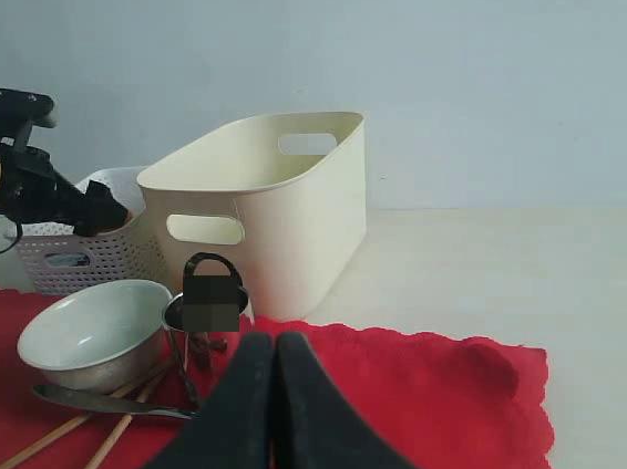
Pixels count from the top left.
* **forward fingertip travel left to the cloth near (418, 398):** 195 mm
* **gripper lateral delta to the cloth near (418, 398):** Right 99 mm
* **gripper-frame up/down to the cloth near (418, 398):** Down 162 mm
